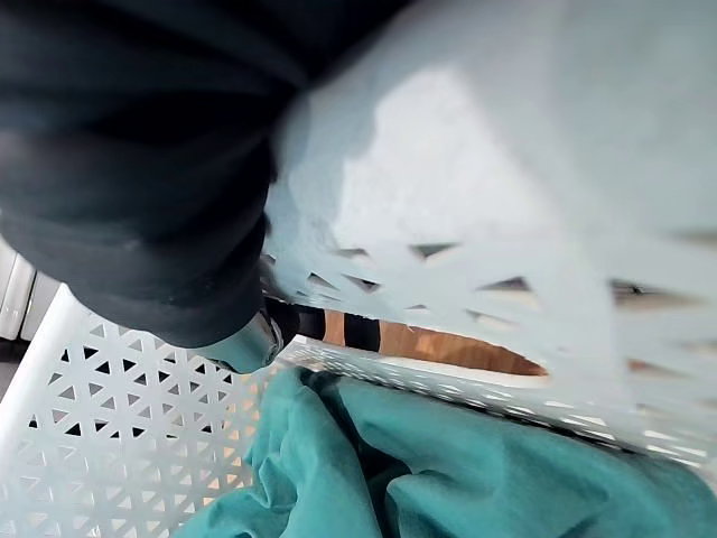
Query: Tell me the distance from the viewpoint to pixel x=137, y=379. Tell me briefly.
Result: The estimated depth of pixel x=137, y=379 from the camera is 166 mm.
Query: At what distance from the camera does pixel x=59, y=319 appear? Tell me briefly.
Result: The camera is separated from pixel x=59, y=319 by 145 mm.
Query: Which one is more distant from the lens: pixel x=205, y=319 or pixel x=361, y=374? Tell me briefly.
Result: Of pixel x=205, y=319 and pixel x=361, y=374, the one farther from the camera is pixel x=361, y=374.
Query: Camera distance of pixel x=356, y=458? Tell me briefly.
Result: The z-distance from the camera to pixel x=356, y=458 is 131 mm.
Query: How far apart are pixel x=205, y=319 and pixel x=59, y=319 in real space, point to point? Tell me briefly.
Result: distance from pixel x=205, y=319 to pixel x=59, y=319 is roughly 120 mm
